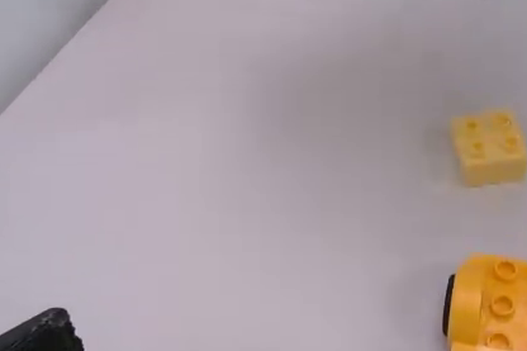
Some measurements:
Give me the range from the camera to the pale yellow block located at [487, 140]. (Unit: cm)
26.2 centimeters
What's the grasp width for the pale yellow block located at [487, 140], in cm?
3.4 centimeters
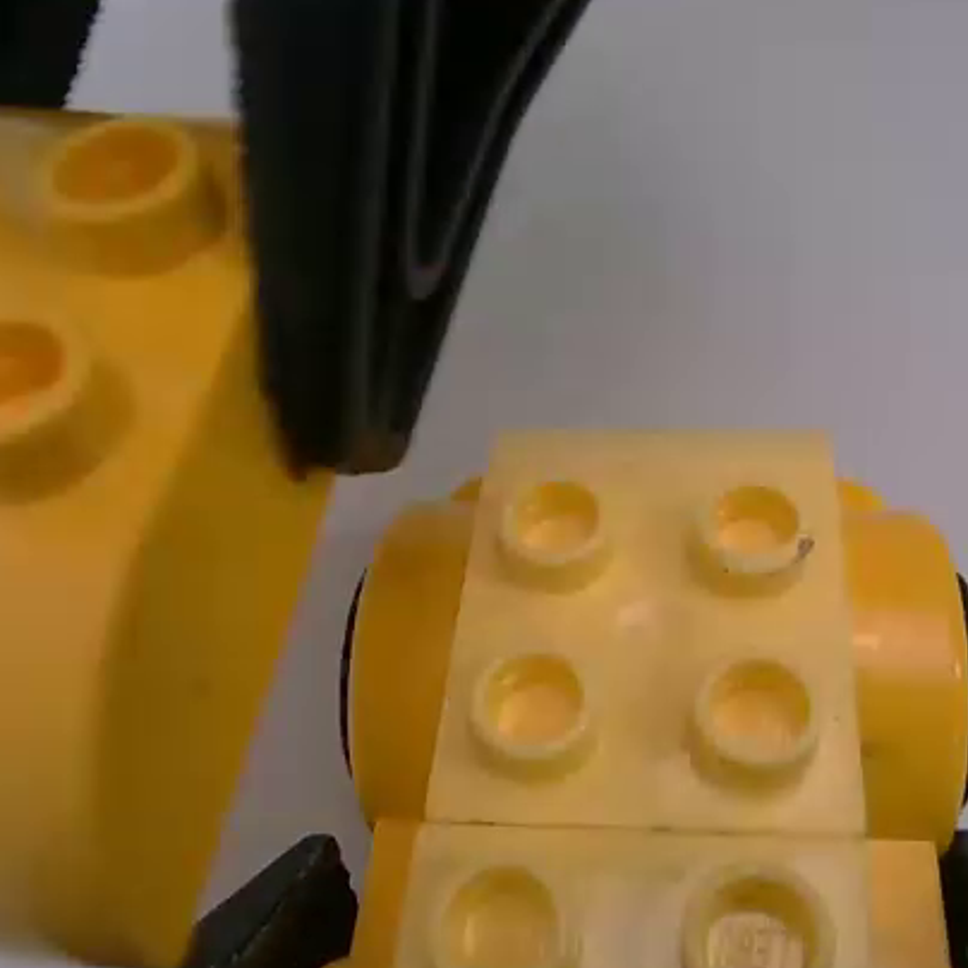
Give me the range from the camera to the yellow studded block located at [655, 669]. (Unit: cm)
7.0 centimeters
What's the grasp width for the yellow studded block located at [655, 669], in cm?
3.0 centimeters
